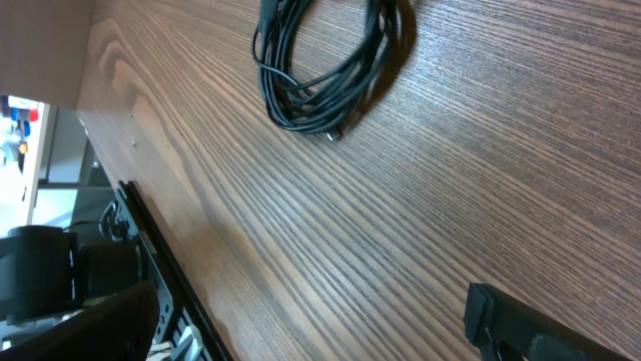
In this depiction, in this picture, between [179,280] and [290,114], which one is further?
[179,280]

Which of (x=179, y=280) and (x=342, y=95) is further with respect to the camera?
(x=179, y=280)

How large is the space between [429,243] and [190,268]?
0.284 m

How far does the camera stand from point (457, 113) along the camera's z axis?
17.9 centimetres

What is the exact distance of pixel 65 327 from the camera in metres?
0.064

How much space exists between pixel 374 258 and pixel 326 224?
45 mm

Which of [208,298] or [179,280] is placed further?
[179,280]

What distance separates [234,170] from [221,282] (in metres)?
0.113

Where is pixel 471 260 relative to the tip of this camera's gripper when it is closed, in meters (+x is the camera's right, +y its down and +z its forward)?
(0.082, 0.008, 0.077)

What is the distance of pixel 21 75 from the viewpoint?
653 mm

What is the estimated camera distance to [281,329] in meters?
0.266

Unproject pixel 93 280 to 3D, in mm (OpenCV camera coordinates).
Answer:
(-233, 105, 335)

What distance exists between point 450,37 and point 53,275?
1.263 ft

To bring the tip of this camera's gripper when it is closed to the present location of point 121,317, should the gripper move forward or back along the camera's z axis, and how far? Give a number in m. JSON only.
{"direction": "back", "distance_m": 0.019}

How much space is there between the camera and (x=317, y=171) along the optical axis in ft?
0.802

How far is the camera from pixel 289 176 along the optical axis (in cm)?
26.4

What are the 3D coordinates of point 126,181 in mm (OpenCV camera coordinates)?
(-301, 2, 510)

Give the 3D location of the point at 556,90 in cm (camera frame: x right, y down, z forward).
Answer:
(11.1, -4.1, 14.9)

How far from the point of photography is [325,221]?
239mm

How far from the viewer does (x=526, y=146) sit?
15.7 cm

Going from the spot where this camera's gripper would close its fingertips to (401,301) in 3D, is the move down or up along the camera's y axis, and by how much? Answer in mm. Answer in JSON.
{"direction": "down", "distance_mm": 39}

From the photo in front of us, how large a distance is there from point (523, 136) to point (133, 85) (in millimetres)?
529

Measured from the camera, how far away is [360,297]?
0.217 metres

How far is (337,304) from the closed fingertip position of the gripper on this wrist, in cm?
14.6

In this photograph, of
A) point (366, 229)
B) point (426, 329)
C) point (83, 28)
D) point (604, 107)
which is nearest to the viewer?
point (604, 107)

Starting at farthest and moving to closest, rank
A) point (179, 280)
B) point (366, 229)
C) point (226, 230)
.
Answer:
point (179, 280) → point (226, 230) → point (366, 229)

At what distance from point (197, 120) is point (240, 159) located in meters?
0.097
